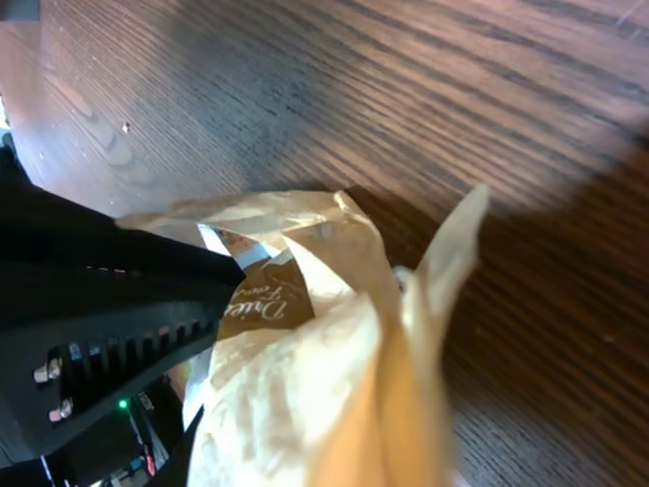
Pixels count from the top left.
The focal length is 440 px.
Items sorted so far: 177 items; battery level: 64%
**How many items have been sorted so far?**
177 items

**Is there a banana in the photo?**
No, there isn't.

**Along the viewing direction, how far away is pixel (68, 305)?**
0.099 meters.

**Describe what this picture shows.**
A black gripper is at a crumpled tan paper bag with a brown printed label, on a dark wood-grain surface.

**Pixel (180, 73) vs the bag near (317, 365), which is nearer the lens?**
The bag near (317, 365).

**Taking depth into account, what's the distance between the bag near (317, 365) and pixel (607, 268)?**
0.057 meters.

